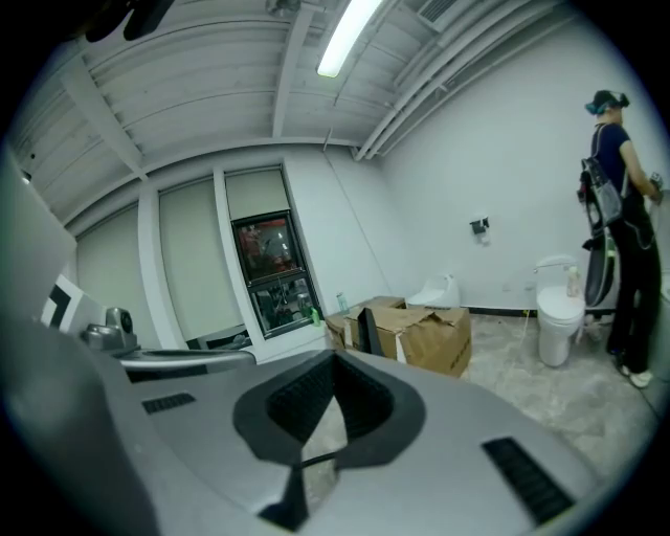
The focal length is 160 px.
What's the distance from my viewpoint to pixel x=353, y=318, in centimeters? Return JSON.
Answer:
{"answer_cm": 102.0}
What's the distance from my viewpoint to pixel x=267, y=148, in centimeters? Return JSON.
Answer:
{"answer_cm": 158.1}
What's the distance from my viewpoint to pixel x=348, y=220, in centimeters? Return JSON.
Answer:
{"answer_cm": 189.4}
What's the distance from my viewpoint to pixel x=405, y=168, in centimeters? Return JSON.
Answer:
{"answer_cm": 182.4}
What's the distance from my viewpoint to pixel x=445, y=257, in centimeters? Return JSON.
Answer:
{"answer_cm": 172.4}
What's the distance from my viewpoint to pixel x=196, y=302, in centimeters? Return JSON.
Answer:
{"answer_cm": 133.8}
